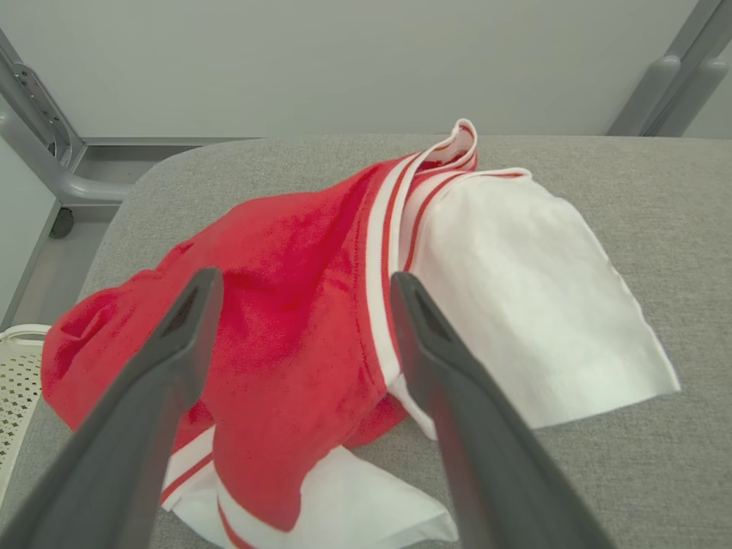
Query: Which sits in front relative to the camera, the spot at (526, 87) or the spot at (431, 188)? Reply in plain English.
Result: The spot at (431, 188), I think.
Query: What distance separates the spot at (431, 188) from the spot at (475, 276)? Reply in plain English.
Result: I'd say 50 mm.
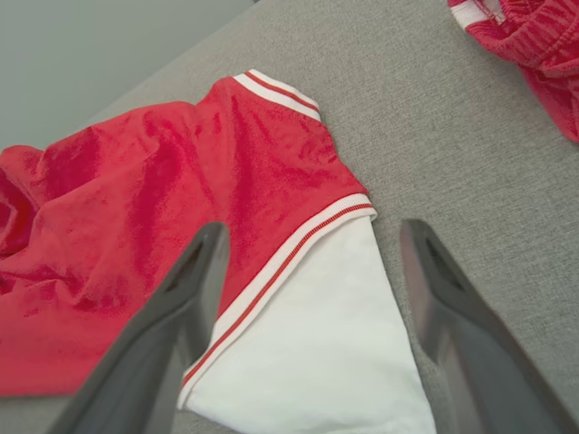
Query: What distance separates the spot at (379, 313) from the white panel at (317, 350)? Reply in plain English.
Result: I'd say 35 mm.
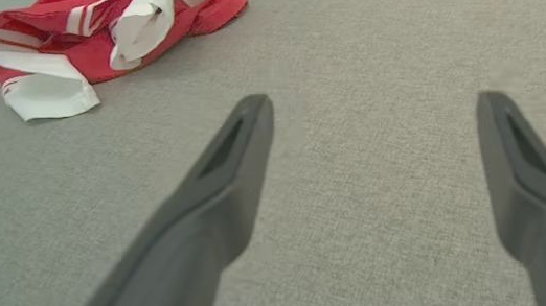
Query: What distance separates the spot at (500, 49) from the spot at (468, 209)? Reply in plain English.
Result: I'd say 145 mm.
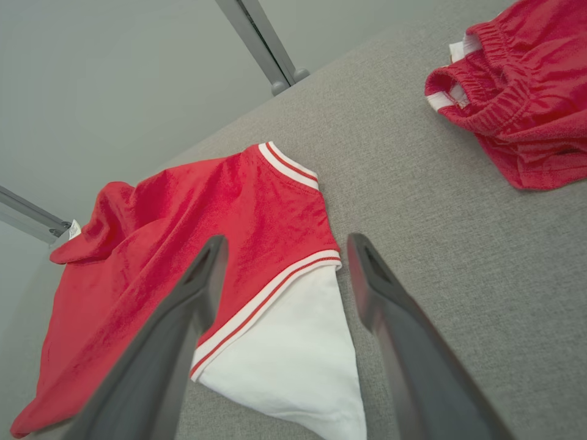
Query: What distance separates the spot at (586, 182) from the garment at (178, 244)? Reply in plain English.
Result: I'd say 329 mm.
